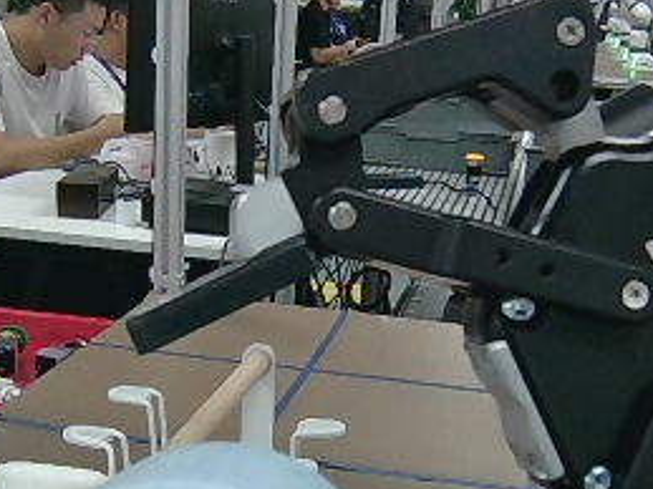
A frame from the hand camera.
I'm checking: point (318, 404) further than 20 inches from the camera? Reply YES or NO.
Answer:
YES.
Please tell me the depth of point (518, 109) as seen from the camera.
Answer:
Approximately 9.0 inches.
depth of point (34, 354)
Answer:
Approximately 53.5 inches.
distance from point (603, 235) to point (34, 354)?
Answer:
Approximately 47.7 inches.
